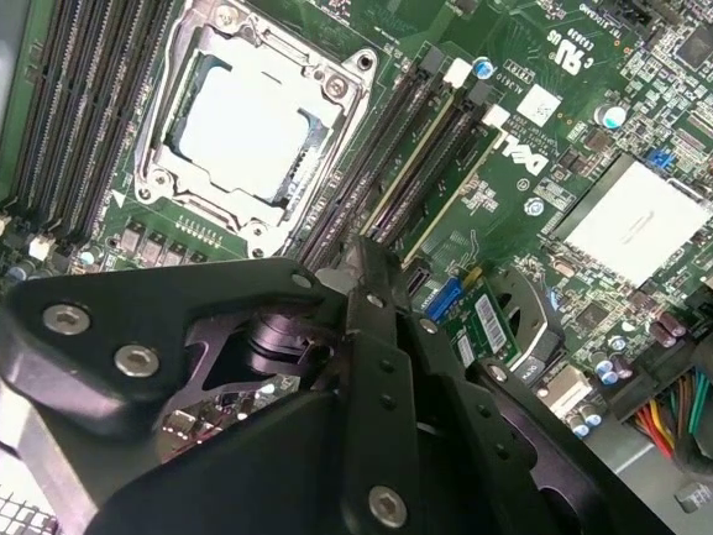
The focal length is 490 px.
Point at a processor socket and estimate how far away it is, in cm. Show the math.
Pixel: (256, 111)
Edges: (214, 223), (284, 31)
Span in pixels = sqrt((284 - 214)^2 + (223 - 31)^2) = 204 px
Actual span ≈ 8.3 cm
Distance = focal length * actual span / span in pixels = 490 * 8.3 / 204 = 19.9 cm
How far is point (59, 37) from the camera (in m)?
0.18
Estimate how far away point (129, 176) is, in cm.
21.3
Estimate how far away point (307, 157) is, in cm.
20.1
